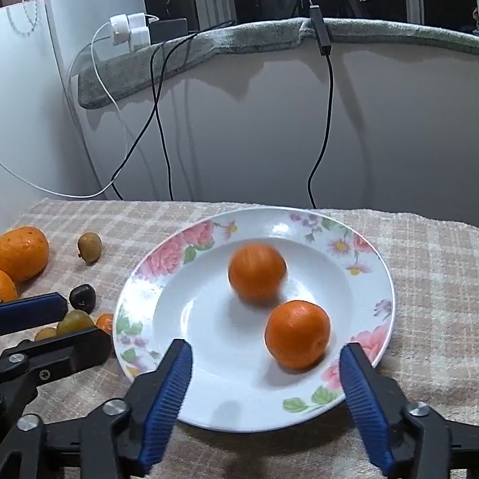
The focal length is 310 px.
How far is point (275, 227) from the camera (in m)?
0.246
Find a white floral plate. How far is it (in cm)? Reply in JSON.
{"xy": [178, 292], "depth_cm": 22.1}
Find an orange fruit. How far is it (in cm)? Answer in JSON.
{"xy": [298, 326], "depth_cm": 16.0}
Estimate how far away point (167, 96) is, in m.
0.419
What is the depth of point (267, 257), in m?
0.193
